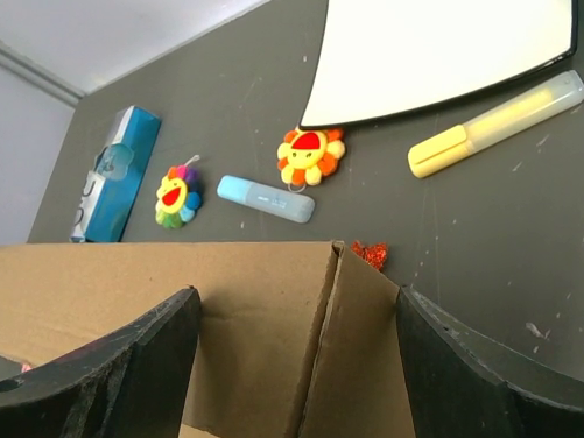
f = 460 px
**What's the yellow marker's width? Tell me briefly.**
Measured across, the yellow marker comes to 2.0cm.

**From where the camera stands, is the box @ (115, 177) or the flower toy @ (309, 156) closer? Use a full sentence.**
Measured from the camera, the closer of the box @ (115, 177) and the flower toy @ (309, 156) is the flower toy.

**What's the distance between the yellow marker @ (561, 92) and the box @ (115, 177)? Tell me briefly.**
The yellow marker @ (561, 92) and the box @ (115, 177) are 49.5cm apart.

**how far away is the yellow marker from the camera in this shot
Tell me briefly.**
From the lens, the yellow marker is about 28.3cm away.

